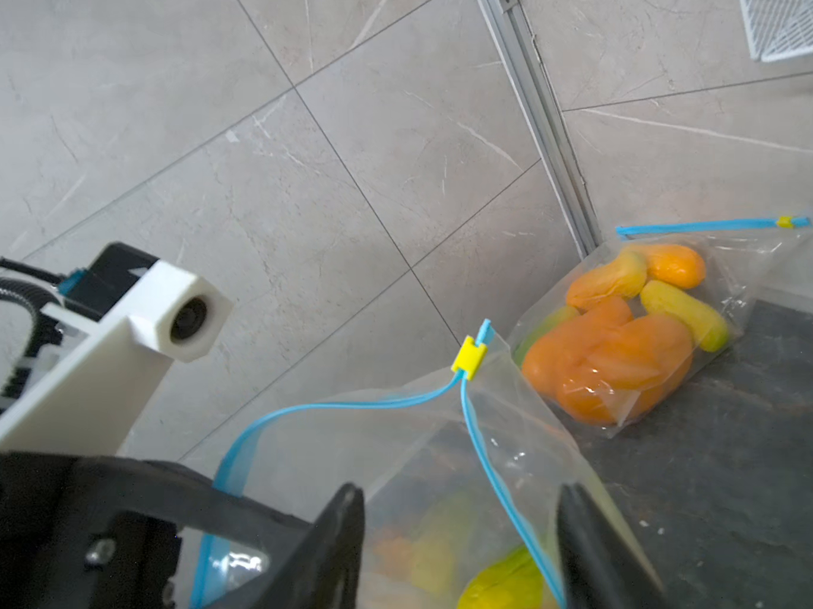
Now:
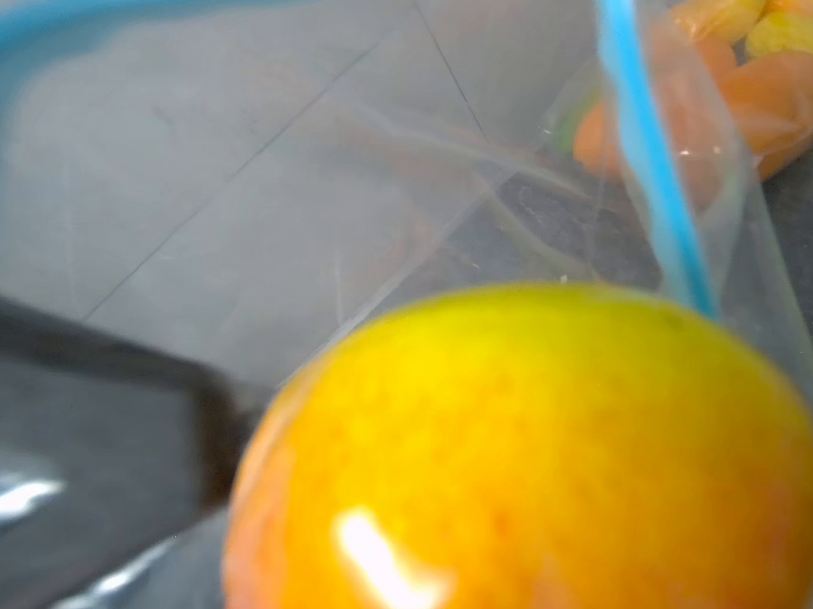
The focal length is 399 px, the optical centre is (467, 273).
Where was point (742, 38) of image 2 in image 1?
[636, 295]
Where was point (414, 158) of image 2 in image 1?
[405, 371]
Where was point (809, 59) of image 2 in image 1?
[668, 323]
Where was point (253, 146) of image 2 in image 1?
[281, 369]
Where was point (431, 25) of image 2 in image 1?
[421, 280]
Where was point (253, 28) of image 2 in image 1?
[296, 292]
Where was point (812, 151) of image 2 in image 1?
[691, 381]
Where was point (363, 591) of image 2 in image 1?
moved
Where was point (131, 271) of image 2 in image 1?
hidden
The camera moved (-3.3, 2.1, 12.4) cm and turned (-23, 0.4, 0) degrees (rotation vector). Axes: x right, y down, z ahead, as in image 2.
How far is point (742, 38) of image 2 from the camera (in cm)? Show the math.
In image 1: (636, 295)
Lens distortion: small, but non-square pixels can throw off triangulation
Estimated depth ≈ 34.2 cm
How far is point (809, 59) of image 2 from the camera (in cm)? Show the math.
In image 1: (668, 323)
Lens distortion: small, but non-square pixels can throw off triangulation
Estimated depth ≈ 27.8 cm
